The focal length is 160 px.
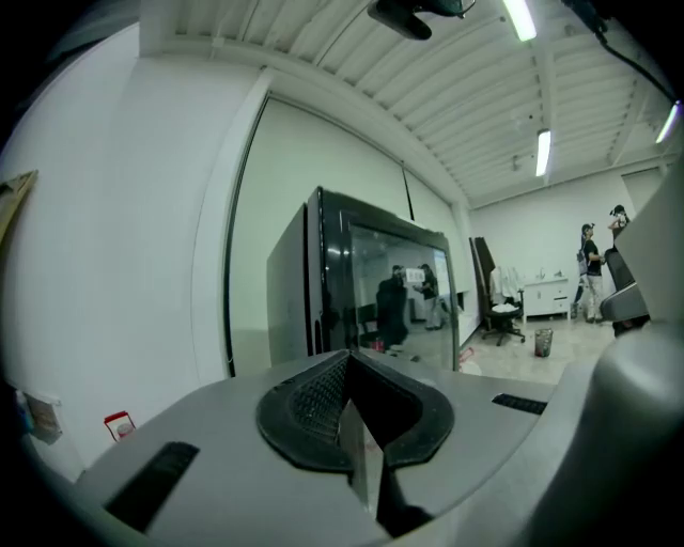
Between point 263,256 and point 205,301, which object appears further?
point 263,256

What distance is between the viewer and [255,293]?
737mm

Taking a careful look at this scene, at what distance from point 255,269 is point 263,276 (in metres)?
0.050

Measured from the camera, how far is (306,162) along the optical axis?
1.039 meters

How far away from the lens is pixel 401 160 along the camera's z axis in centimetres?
187.6

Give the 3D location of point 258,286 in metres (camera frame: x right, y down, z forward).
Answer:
(-0.432, 0.070, 0.748)

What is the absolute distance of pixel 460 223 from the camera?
276.0 cm

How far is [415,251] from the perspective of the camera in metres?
0.286

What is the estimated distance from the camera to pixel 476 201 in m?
3.014

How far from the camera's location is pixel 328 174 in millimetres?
1150

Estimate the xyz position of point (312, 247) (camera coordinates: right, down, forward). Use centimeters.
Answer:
(-3.8, -3.0, 18.7)

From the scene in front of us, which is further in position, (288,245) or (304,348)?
(288,245)

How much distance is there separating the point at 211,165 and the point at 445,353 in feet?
3.663

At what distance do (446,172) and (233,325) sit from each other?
351.4 cm

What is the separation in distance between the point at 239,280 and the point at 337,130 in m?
1.632

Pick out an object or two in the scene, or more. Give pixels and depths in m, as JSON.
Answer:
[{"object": "fridge", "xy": [363, 288], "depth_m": 0.201}]

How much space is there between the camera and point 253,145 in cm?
81.5

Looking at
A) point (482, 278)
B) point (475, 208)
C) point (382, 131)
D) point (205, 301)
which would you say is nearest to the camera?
point (205, 301)
